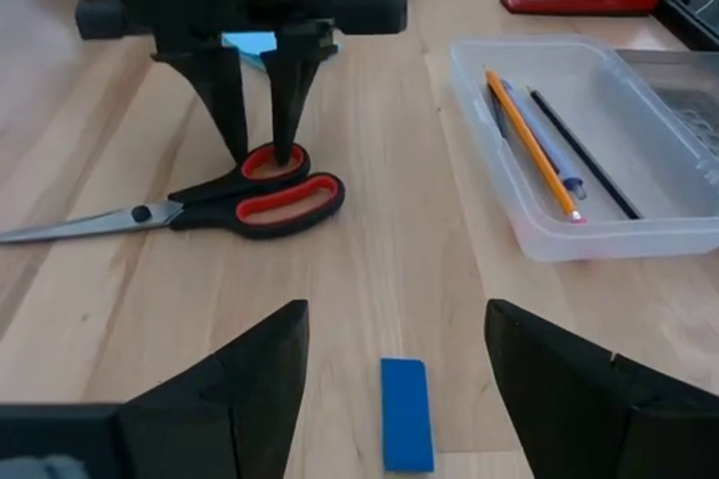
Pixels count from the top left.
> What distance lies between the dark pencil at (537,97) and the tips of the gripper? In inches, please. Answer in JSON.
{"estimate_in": 12.5}
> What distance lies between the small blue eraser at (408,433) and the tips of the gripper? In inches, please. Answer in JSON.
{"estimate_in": 3.7}
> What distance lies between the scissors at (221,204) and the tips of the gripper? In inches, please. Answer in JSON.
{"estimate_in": 6.7}
